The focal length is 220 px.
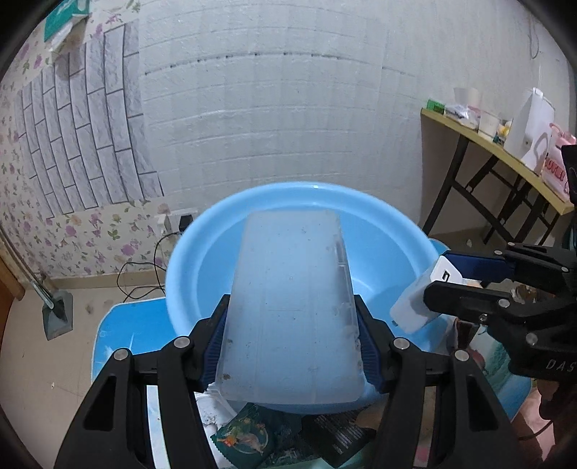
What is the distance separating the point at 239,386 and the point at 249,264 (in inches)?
2.23

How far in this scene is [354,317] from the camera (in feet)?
0.296

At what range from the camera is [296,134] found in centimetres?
60.0

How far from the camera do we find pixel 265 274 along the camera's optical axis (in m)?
0.102

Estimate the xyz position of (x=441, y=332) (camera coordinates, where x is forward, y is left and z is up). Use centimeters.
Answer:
(12.7, -11.3, -6.8)

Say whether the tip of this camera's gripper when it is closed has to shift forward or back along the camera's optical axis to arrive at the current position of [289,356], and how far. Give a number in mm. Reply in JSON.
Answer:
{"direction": "back", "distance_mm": 52}

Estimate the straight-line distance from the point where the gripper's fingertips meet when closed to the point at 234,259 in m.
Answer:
0.138

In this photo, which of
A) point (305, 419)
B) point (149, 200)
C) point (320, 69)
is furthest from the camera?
point (149, 200)

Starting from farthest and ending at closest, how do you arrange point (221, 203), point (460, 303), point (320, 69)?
point (320, 69) > point (221, 203) > point (460, 303)

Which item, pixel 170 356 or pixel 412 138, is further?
pixel 412 138

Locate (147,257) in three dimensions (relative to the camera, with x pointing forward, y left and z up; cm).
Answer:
(78.5, 59.3, -6.9)

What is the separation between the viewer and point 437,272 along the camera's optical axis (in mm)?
113

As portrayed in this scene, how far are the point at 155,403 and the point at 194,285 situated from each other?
14.2 centimetres

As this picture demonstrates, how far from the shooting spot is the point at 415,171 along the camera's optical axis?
76.3cm

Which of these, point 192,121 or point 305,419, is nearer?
point 305,419

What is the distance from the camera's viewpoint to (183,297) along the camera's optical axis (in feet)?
0.500

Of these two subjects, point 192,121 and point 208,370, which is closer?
point 208,370

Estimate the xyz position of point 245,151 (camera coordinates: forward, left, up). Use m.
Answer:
(0.604, 0.130, 0.260)

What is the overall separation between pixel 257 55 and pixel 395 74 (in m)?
0.420

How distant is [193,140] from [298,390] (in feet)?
2.110

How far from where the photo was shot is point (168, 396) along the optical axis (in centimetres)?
4.4

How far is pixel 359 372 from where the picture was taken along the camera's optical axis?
0.075 m

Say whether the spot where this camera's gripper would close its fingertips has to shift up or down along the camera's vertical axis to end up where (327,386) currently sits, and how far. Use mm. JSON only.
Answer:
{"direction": "down", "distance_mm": 21}

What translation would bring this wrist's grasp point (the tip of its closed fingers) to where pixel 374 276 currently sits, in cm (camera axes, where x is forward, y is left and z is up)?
(13.5, -10.7, -1.1)

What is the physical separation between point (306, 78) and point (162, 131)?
42.4 centimetres

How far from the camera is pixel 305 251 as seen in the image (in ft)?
0.361

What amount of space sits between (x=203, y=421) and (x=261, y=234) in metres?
0.190
